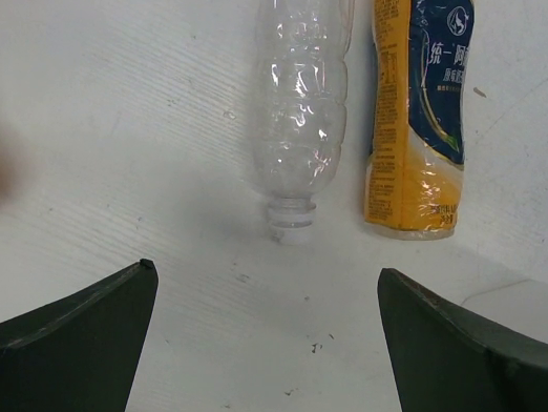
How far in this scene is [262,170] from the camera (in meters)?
0.277

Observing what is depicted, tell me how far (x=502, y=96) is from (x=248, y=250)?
0.759ft

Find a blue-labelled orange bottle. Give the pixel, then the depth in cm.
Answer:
[418, 108], 25.8 cm

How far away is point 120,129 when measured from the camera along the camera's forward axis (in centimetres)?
28.3

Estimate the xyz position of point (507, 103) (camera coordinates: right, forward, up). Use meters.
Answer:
(0.184, 0.324, 0.080)

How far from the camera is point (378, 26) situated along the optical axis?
0.889 ft

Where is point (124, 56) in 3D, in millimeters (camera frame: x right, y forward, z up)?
(-99, 278, 99)

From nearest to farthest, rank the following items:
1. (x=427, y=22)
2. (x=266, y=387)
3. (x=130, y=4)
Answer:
(x=427, y=22) < (x=130, y=4) < (x=266, y=387)

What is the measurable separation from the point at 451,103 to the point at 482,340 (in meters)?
0.212

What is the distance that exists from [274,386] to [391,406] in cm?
10.4

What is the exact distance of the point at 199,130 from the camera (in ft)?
0.954

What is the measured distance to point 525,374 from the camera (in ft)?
0.192

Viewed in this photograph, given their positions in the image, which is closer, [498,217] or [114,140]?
[114,140]

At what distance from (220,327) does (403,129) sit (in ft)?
0.630

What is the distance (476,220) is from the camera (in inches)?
13.06

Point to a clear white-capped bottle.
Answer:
[302,108]

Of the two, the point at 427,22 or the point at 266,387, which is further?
the point at 266,387

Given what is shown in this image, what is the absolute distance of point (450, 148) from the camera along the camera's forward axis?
25.8cm

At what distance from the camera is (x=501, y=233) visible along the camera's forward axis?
13.27 inches
